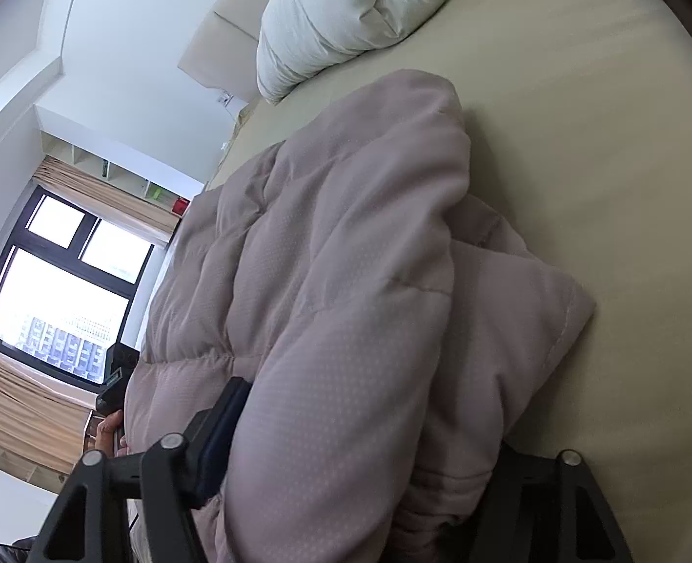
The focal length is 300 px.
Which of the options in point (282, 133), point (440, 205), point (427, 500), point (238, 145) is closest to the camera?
point (427, 500)

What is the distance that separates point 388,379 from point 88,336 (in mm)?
2585

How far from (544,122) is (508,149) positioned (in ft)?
0.083

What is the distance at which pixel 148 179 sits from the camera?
5.513ft

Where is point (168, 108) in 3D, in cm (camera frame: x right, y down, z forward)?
(-112.7, -115.5, 144.9)

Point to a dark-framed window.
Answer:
[56,284]

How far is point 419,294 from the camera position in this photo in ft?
0.252

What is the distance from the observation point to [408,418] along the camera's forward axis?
6.4 cm

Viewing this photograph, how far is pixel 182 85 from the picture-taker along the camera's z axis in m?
1.313

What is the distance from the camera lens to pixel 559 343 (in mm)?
78

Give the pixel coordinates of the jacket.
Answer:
(329, 308)

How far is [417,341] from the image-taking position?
0.071 metres

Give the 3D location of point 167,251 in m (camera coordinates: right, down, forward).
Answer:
(-1.449, -0.264, 2.116)

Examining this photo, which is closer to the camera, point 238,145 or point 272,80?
point 272,80

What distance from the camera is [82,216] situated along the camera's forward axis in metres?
1.669

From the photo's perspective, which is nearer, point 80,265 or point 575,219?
point 575,219

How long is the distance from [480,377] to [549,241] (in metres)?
0.057

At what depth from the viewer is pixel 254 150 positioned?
0.667 m
